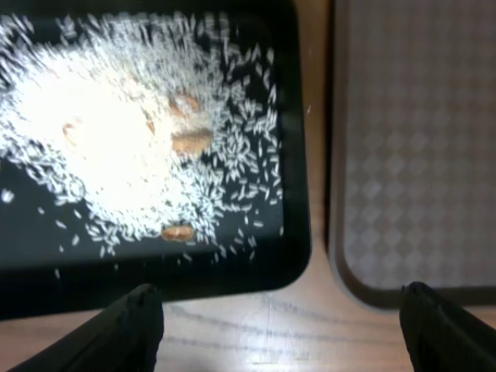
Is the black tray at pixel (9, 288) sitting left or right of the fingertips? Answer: Confirmed: left.
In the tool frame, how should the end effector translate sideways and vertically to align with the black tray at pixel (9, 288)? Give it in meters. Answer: It's 0.169 meters left and 0.087 meters down.
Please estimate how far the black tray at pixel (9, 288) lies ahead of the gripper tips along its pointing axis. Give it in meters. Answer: Roughly 0.094 meters.
